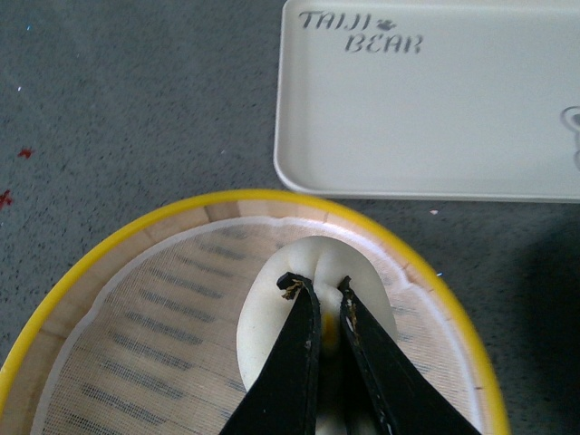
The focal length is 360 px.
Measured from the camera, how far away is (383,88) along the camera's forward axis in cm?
33.9

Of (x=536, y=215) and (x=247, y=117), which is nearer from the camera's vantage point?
(x=536, y=215)

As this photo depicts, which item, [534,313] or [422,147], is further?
[422,147]

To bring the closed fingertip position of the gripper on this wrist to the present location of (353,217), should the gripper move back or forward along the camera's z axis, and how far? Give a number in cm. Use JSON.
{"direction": "forward", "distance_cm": 9.2}

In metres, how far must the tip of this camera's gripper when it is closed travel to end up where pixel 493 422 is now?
0.106

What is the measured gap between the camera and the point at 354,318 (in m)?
0.082

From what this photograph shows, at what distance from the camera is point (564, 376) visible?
0.215m

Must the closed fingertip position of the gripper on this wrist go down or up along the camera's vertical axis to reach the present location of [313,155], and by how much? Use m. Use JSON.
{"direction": "up", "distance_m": 0.076}

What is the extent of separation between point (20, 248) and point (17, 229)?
17 mm

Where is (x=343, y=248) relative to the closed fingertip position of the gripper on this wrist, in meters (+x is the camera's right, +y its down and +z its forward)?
(0.007, -0.014, 0.005)

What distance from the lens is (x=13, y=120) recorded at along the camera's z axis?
1.033 ft

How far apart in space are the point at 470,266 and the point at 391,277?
0.294ft

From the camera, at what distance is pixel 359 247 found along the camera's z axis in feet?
0.657

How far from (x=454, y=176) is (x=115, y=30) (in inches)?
14.68

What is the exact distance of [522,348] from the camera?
0.222 metres

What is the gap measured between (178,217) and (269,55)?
23.5 cm

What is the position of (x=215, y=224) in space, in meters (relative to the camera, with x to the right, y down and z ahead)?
(-0.043, 0.001, 0.210)

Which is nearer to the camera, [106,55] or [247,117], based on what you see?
[247,117]

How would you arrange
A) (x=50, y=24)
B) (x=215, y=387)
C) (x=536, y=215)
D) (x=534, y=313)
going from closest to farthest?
(x=215, y=387)
(x=534, y=313)
(x=536, y=215)
(x=50, y=24)

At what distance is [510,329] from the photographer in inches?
8.98

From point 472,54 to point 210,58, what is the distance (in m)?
0.267

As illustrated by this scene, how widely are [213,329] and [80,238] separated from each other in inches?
5.13

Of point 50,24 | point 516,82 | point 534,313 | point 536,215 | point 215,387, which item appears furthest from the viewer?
point 50,24

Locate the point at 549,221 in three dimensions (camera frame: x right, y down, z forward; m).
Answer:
(0.194, -0.001, 0.267)

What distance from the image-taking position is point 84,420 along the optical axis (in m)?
0.171

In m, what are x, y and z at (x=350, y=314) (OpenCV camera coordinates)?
(0.014, 0.021, 0.084)

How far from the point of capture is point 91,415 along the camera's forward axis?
17.3 centimetres
